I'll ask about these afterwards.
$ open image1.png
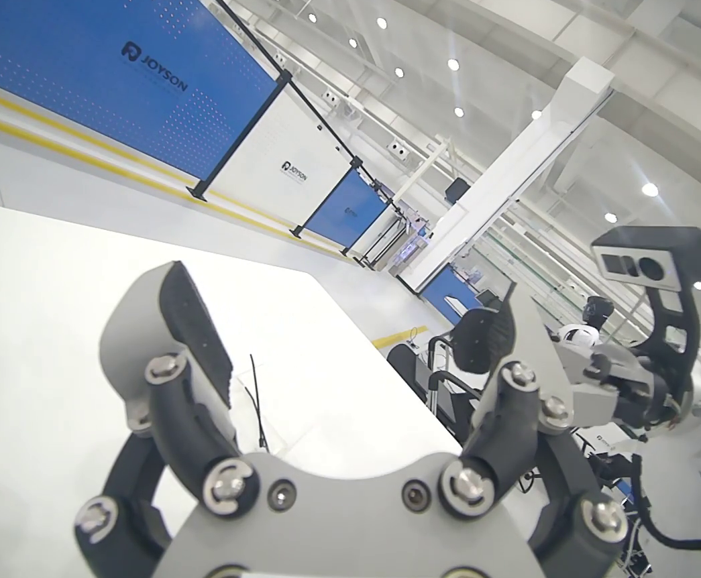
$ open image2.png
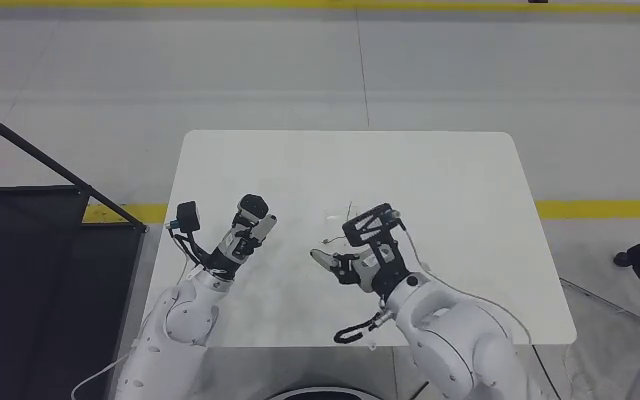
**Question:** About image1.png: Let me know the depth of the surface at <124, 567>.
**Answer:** 6 cm.

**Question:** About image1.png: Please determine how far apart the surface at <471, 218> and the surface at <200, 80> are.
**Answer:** 312 cm.

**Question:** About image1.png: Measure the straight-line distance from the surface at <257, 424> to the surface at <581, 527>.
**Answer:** 34 cm.

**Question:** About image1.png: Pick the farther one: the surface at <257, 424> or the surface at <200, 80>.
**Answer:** The surface at <200, 80>.

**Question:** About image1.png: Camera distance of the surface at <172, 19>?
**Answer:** 150 cm.

